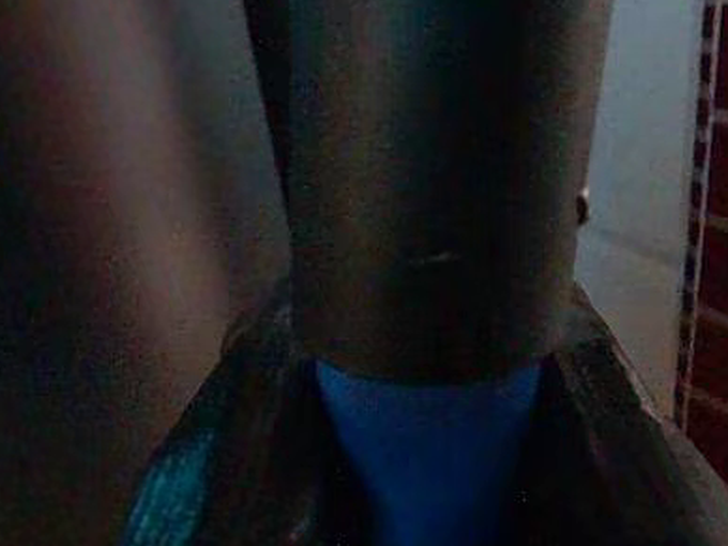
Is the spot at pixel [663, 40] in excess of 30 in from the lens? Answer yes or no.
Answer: no
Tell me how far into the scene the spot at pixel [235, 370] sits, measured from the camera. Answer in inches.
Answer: 2.6 in
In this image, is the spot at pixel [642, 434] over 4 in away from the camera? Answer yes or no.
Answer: no
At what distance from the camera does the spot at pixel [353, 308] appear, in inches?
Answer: 2.4 in
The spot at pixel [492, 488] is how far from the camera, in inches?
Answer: 2.7 in
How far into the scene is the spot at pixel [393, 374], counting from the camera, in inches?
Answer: 2.4 in
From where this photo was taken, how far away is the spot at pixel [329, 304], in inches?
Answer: 2.5 in
